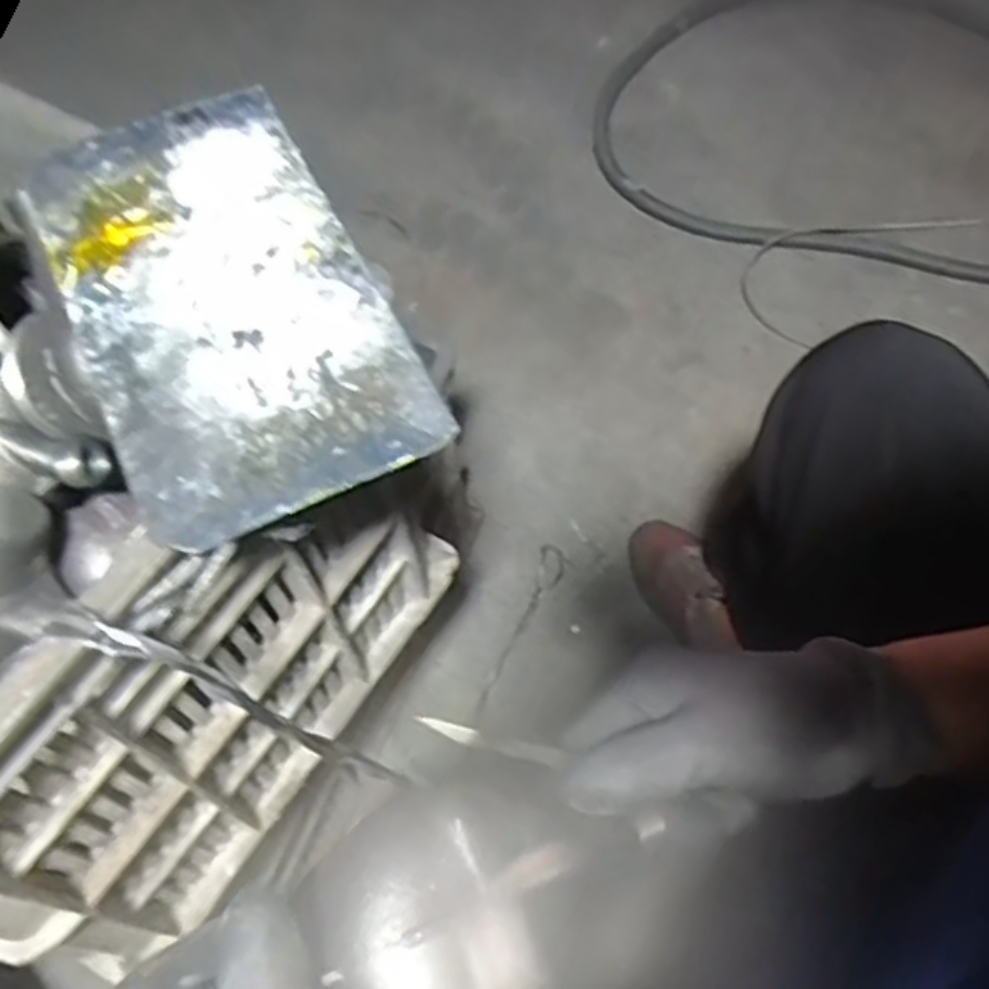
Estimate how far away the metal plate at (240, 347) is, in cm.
39.2
